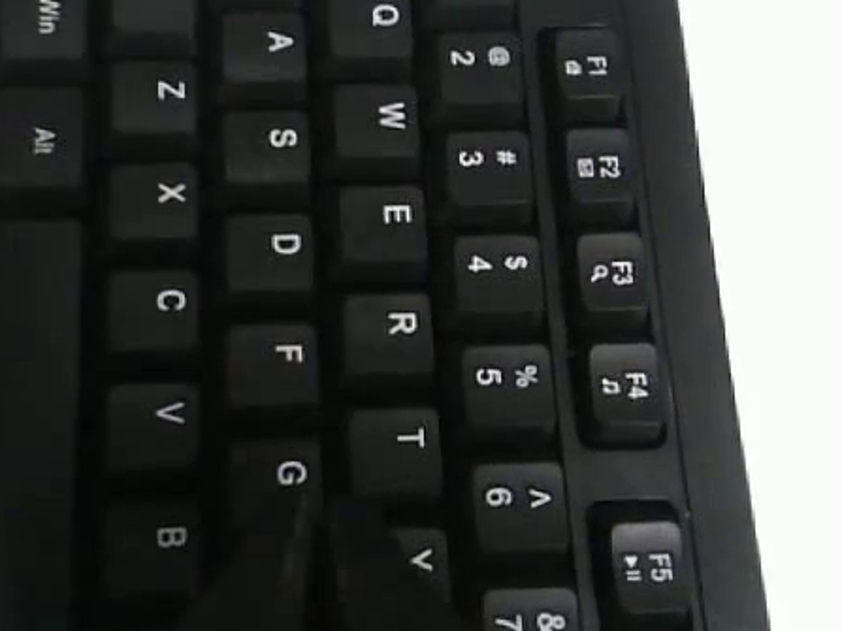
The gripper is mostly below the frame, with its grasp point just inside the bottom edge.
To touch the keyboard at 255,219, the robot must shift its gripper 9 mm left, 40 mm up and 51 mm forward.
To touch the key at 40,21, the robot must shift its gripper 47 mm left, 70 mm up and 71 mm forward.
